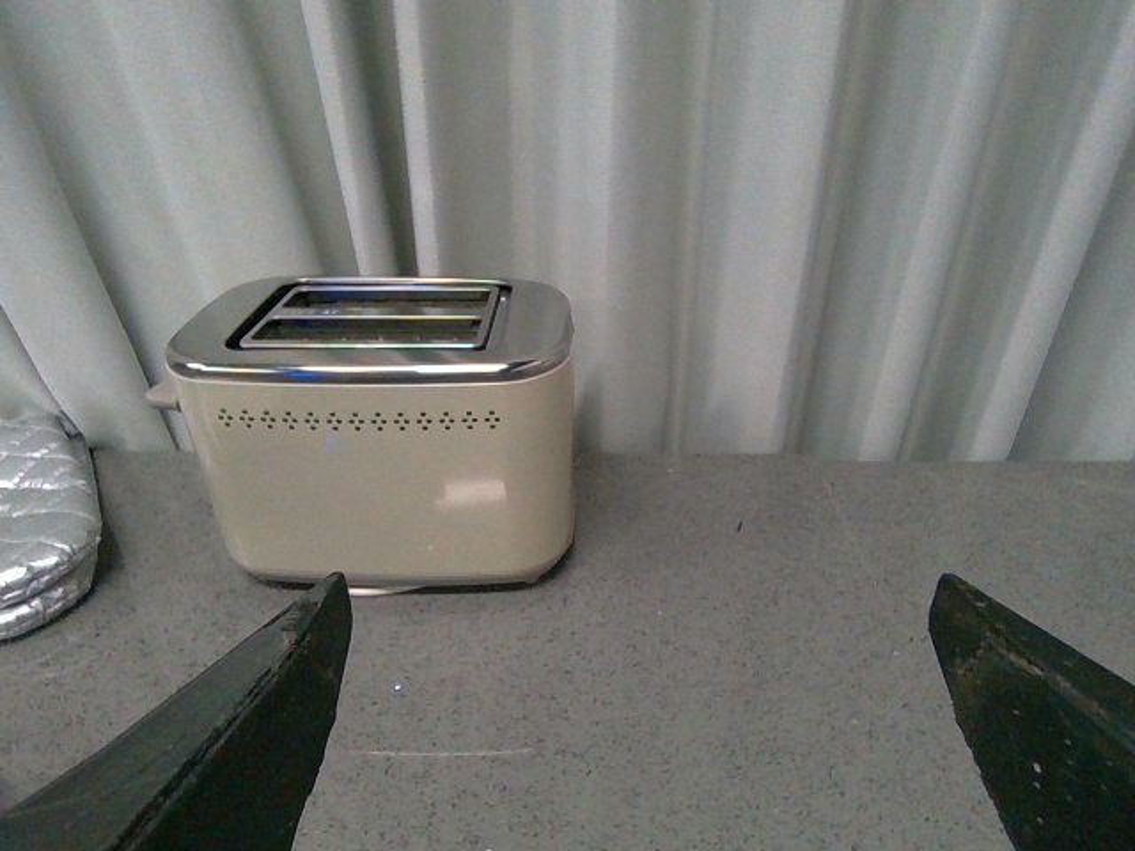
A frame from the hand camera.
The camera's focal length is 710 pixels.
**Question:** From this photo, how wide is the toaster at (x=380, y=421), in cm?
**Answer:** 23.7 cm

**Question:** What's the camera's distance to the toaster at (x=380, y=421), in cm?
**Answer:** 41.5 cm

